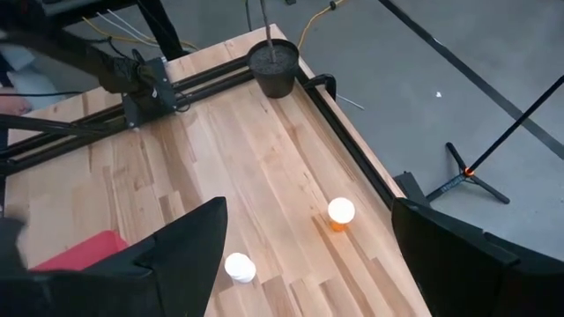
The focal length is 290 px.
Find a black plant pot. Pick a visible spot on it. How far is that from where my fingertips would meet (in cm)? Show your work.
Where the fingertips would meet: at (315, 207), depth ≈ 10.9 cm
Black plant pot: at (275, 74), depth ≈ 62.6 cm
Ahead = object depth - fingertip depth = 62.6 - 10.9 = 51.7 cm
Right of the fingertips ≈ -3.7 cm
Down from the fingertips ≈ -20.3 cm
Distance = sqrt(ahead^2 + right^2 + down^2) = sqrt(51.7^2 + (-3.7)^2 + (-20.3)^2) = 55.7 cm
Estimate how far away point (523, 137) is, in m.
1.568
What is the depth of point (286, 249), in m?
0.526
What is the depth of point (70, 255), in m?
0.494
